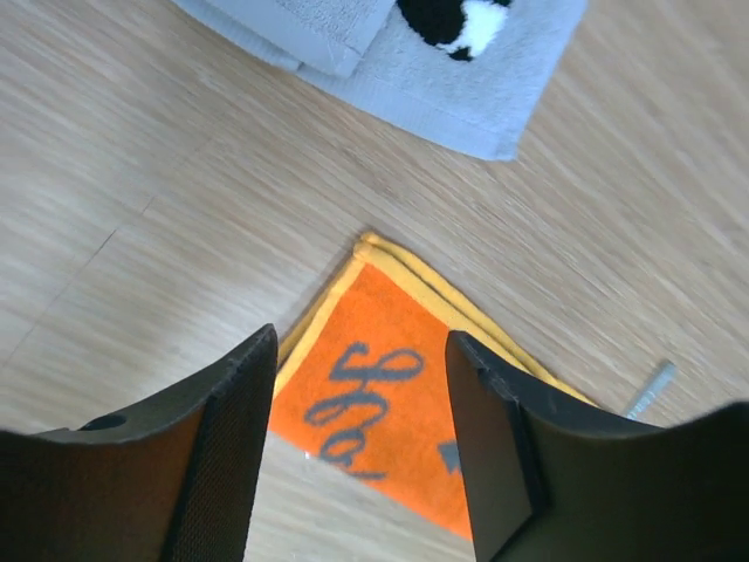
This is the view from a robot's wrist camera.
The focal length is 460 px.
Operator: How far does the hand need to go straight ahead to be even with the grey towel seen at (325, 34)?
Robot: 13.9 cm.
Operator: Determine the axial distance between the fingertips and the cloth seen at (359, 395).
Robot: 4.4 cm.
Operator: gripper to the grey towel seen at (325, 34): go left or go right?
Robot: Left.
Operator: Where is the cloth seen at (359, 395) left-right relative to the gripper fingers, and how far?
Robot: Left 0.6 cm.
